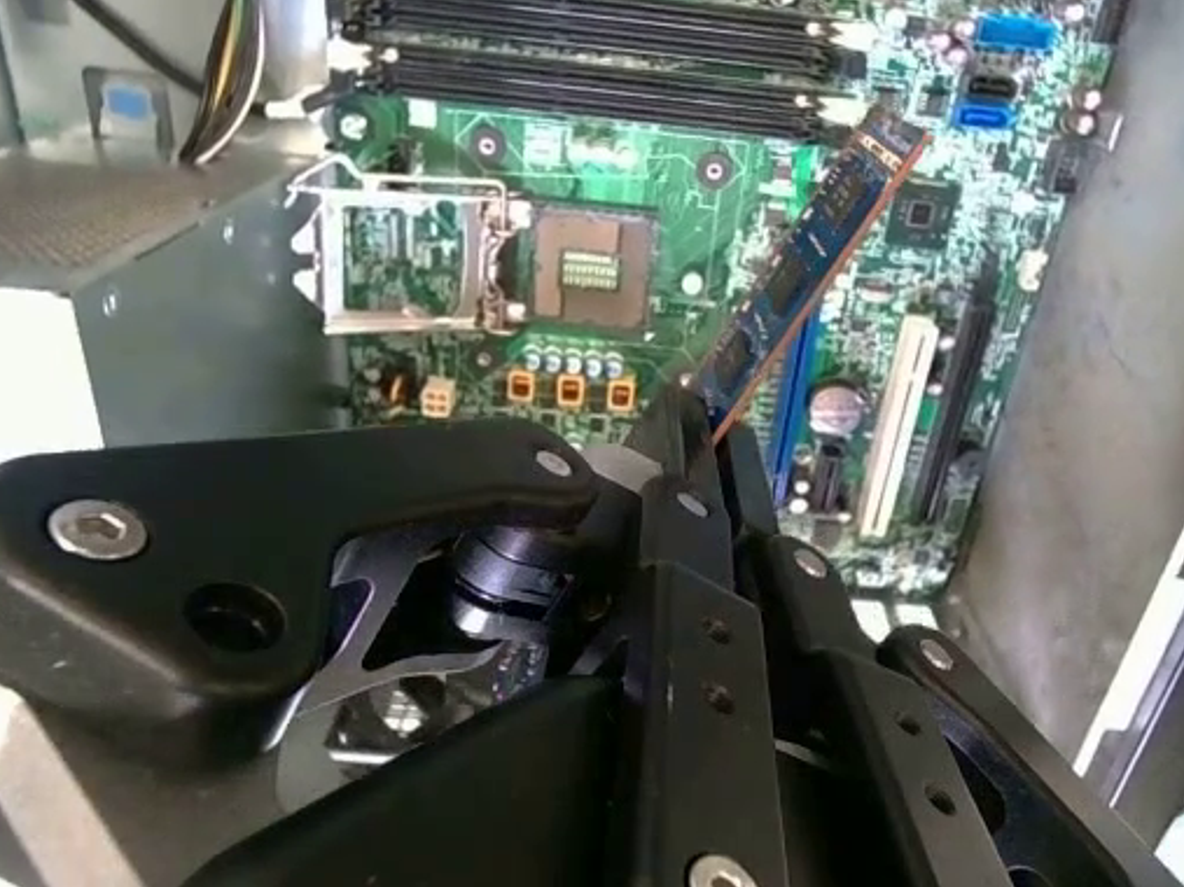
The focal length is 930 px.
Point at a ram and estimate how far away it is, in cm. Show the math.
Pixel: (813, 250)
Opposite edges: (710, 408), (903, 119)
Span in pixels = sqrt((903 - 710)**2 + (408 - 119)**2) = 348 px
Real span ~ 5.4 cm
Depth = focal length * real span / span in pixels = 930 * 5.4 / 348 = 14.4 cm
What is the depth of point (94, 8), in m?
0.287
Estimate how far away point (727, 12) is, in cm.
28.0
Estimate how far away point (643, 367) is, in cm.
34.1
